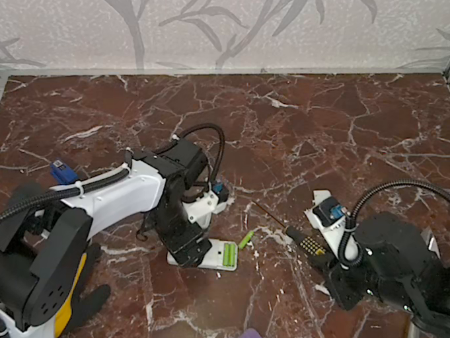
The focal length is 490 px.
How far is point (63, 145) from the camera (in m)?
1.110
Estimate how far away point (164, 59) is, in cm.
126.8
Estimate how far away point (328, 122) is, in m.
1.154
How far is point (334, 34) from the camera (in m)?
1.214
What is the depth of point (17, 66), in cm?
128.4
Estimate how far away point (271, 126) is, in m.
1.148
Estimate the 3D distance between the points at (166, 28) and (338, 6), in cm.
41.4
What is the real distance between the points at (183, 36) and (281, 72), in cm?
27.4
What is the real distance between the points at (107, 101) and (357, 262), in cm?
73.2
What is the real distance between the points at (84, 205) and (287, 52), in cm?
83.6
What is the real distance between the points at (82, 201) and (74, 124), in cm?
62.3
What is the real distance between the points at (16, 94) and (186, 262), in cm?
65.9
